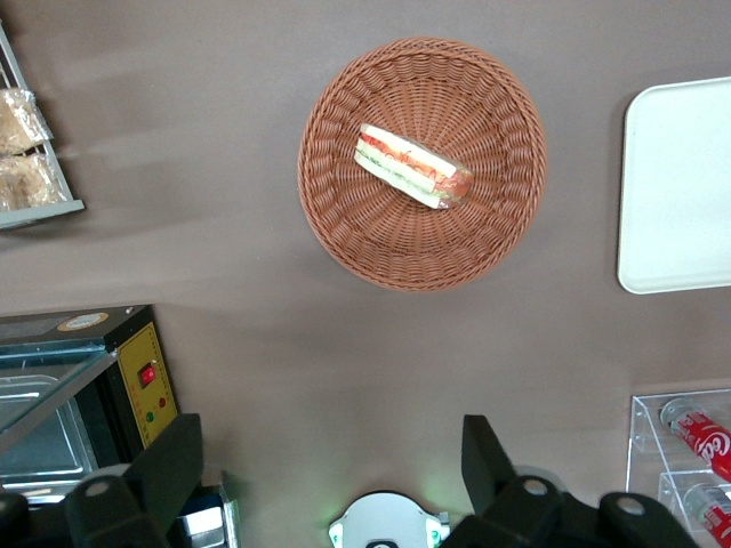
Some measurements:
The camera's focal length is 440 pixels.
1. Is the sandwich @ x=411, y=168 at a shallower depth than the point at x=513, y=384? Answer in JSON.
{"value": true}
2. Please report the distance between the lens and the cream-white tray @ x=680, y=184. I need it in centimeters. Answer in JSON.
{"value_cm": 56.7}
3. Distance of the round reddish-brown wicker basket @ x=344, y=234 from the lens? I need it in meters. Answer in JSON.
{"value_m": 0.575}
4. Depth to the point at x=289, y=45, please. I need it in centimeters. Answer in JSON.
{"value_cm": 53.8}
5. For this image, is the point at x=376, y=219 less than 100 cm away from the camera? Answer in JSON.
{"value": true}
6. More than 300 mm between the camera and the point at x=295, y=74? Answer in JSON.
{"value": true}
